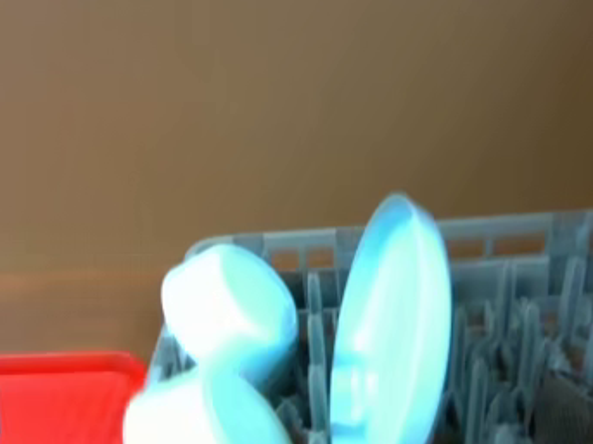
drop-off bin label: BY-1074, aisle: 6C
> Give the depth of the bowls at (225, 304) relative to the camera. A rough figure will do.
Roughly 16 in.
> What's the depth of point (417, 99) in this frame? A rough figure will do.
Roughly 23 in.
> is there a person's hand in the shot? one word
No
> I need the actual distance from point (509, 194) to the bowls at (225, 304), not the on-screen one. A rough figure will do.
Roughly 15 in.
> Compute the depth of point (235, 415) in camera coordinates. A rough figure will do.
Roughly 13 in.
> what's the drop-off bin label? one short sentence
The drop-off bin label is BY-1074.
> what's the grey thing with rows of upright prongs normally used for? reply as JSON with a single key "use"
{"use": "holding washed dishes while they drain and dry"}
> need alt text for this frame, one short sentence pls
Pale blue-white dishes sit in a grey dish rack next to something red.
